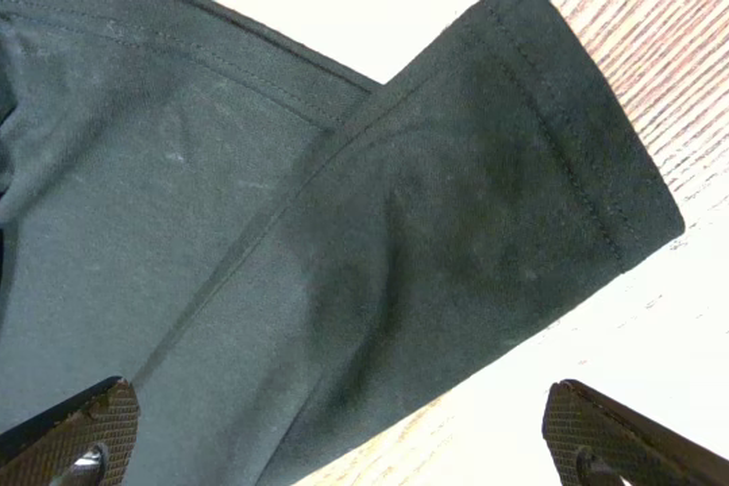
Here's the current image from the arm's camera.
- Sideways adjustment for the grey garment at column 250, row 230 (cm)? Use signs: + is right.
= -3.6
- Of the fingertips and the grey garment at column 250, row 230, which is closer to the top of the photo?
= the grey garment at column 250, row 230
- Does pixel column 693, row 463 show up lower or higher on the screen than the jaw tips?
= lower
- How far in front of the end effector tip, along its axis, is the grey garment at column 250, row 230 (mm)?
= 88
